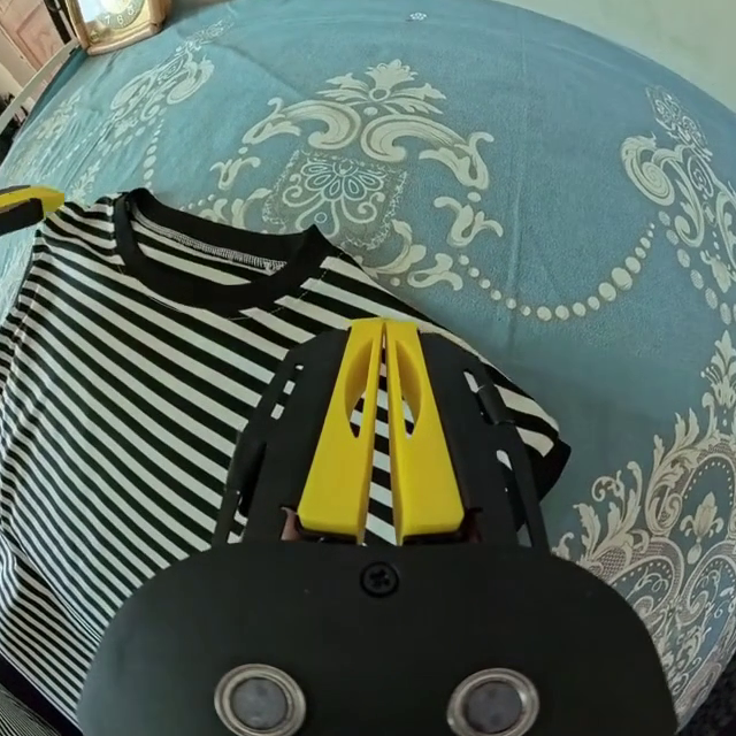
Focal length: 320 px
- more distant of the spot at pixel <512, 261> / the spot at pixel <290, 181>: The spot at pixel <290, 181>.
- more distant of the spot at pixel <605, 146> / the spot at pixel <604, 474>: The spot at pixel <605, 146>.
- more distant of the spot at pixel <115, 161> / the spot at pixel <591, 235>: The spot at pixel <115, 161>.
